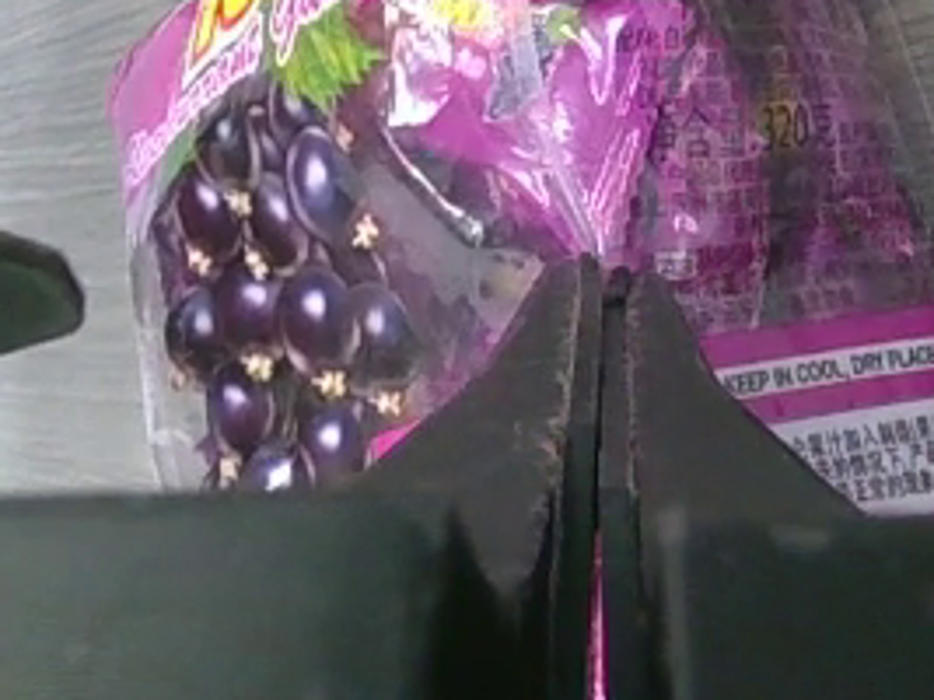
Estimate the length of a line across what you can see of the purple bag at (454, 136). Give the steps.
Physical size ≈ 11.6 cm
Edge pixels: (129, 240), (859, 7)
Apparent size = √((859 − 129)² + (240 − 7)²) = 766 px
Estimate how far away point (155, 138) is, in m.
0.208
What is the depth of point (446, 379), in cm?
16.2
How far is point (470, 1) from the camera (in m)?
0.159
